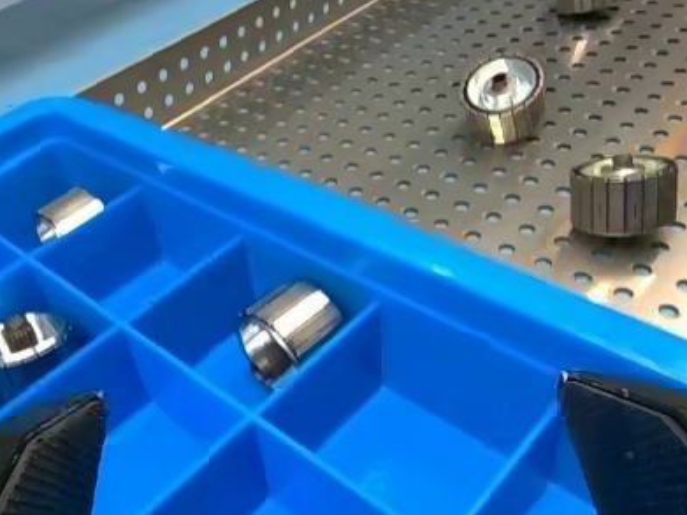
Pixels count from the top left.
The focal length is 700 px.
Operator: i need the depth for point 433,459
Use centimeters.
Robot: approximately 19.8 cm
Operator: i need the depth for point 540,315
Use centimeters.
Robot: approximately 16.3 cm
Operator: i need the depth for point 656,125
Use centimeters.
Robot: approximately 34.3 cm
